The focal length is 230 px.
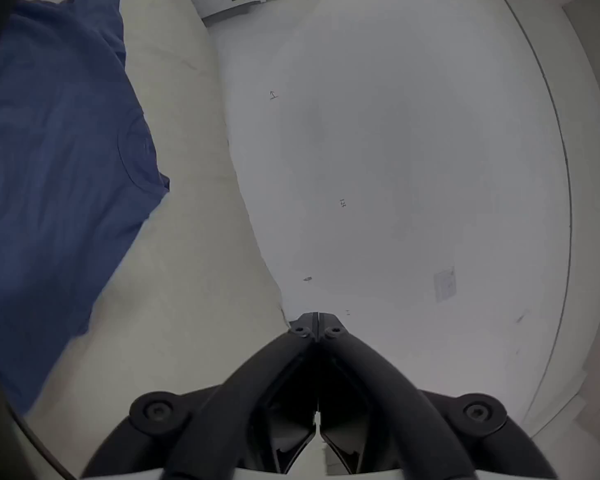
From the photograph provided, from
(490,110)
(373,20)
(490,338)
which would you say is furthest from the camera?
(490,338)

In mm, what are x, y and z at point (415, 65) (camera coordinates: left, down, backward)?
(-653, -995, -966)

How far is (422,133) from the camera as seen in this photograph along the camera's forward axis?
1.06 m

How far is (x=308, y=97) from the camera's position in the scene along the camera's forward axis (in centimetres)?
103.3

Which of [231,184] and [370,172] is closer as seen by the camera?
[231,184]

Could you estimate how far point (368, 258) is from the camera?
47.54 inches

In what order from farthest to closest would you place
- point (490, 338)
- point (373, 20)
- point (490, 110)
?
point (490, 338) > point (490, 110) > point (373, 20)

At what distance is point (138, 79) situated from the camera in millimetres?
323

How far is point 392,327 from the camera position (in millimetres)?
1300

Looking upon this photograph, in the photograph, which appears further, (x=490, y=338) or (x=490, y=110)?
(x=490, y=338)

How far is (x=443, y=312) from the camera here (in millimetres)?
1282

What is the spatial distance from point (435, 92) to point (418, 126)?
0.27 meters

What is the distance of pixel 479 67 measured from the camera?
3.049 feet

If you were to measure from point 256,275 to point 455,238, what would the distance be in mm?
1130

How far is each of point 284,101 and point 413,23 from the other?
1016mm

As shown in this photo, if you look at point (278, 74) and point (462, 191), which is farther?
point (462, 191)

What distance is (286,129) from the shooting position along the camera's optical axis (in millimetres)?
1071

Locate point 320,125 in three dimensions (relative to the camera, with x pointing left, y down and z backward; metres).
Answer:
(-0.095, -0.571, -1.065)

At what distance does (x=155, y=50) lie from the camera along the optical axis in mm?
370

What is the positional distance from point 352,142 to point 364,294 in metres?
0.82

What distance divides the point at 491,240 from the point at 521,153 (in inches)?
27.24

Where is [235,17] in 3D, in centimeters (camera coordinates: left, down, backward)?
(42.5, -128.3, -91.0)

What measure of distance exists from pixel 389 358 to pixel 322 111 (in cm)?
154.7
